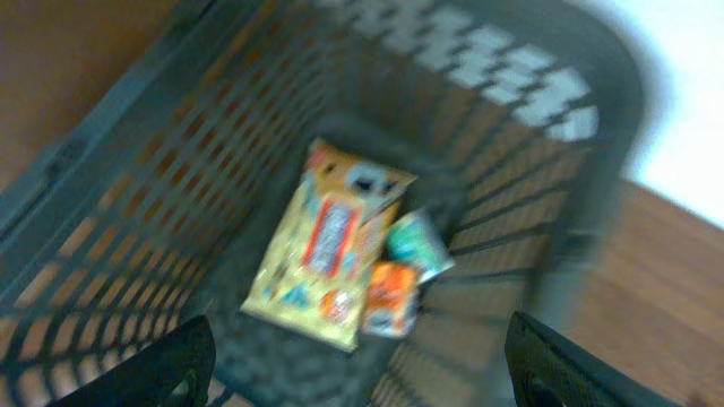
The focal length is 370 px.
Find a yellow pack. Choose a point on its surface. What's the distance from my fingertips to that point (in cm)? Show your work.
Where the fingertips would meet: at (358, 334), depth ≈ 9.5 cm
Yellow pack: at (308, 293), depth ≈ 41.0 cm
Forward = object depth − fingertip depth = 41.0 − 9.5 = 31.5 cm
Right of the fingertips ≈ -6.0 cm
Down from the fingertips ≈ 6.6 cm
Total distance = √(forward² + right² + down²) = √(31.5² + (-6.0)² + 6.6²) = 32.7 cm
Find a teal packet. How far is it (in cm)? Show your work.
Position in the image: (415, 247)
Edges: (400, 218), (432, 277)
Size in pixels = √((432 − 400)² + (277 − 218)²) = 67 px
Actual size ≈ 7.4 cm
Depth = focal length × actual size / size in pixels = 370 × 7.4 / 67 = 40.9 cm
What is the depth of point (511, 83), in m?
0.308
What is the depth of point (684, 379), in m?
0.453
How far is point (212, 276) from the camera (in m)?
0.422
